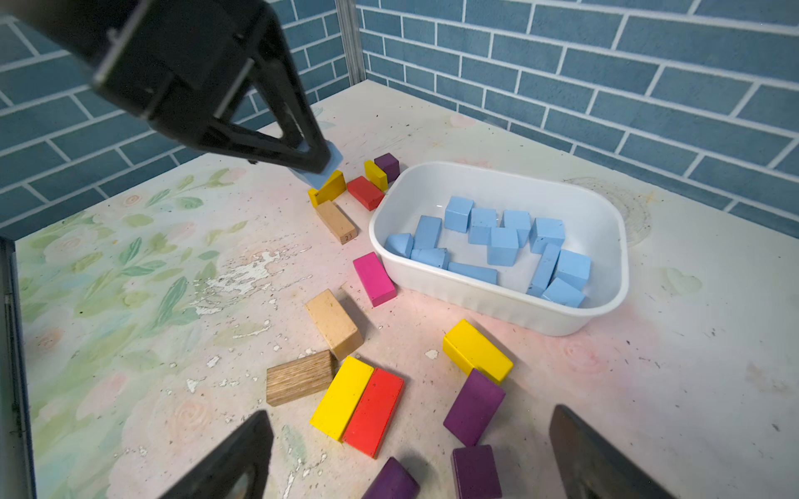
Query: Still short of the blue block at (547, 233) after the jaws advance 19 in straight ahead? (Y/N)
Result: N.
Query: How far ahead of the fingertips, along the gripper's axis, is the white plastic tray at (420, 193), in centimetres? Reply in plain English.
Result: The fingertips would draw level with the white plastic tray at (420, 193) after a forward move of 32.6 cm.
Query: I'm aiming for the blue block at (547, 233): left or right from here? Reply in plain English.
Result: The side of the gripper that the blue block at (547, 233) is on is the right.
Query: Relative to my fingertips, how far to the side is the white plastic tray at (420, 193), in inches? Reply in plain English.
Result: To be in line with the white plastic tray at (420, 193), the fingertips should slide 0.8 in right.
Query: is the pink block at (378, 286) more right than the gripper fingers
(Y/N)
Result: N.
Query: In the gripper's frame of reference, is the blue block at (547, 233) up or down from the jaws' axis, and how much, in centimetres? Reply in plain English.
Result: The TCP, moving up or down in the tool frame to center on the blue block at (547, 233), needs to go 3.3 cm down.
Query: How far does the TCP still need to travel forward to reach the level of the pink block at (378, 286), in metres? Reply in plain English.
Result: Moving straight along its axis, the tool tip reaches the level of the pink block at (378, 286) after 0.205 m.
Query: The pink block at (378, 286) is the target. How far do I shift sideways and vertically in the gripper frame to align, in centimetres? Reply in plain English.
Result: Aligning the claw with the pink block at (378, 286) in gripper coordinates takes 3.0 cm left and 7.9 cm down.
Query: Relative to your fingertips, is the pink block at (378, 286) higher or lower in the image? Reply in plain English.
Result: In the image, the pink block at (378, 286) appears higher than the fingertips.
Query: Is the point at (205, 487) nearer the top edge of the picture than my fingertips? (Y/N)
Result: N.
